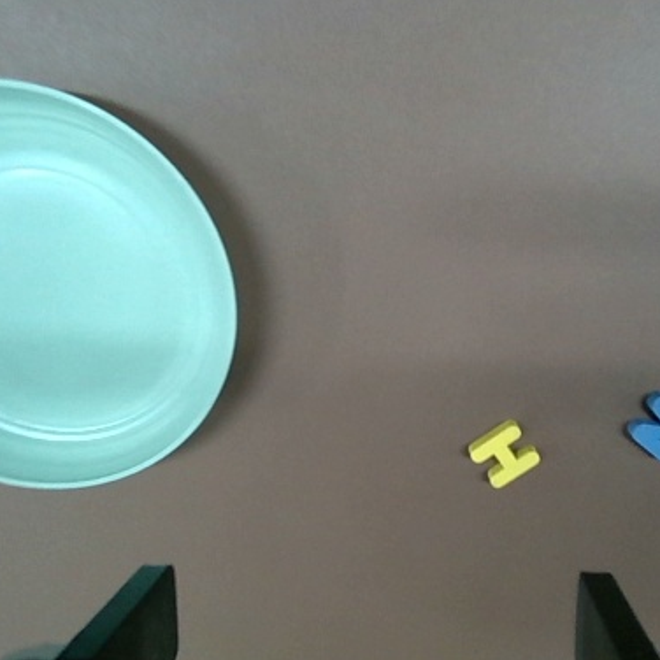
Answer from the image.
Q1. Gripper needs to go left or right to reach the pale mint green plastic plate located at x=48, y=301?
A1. Left

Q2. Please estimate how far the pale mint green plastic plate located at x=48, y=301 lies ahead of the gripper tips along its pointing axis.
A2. 18.3 centimeters

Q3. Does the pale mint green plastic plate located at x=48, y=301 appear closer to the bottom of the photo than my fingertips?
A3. No

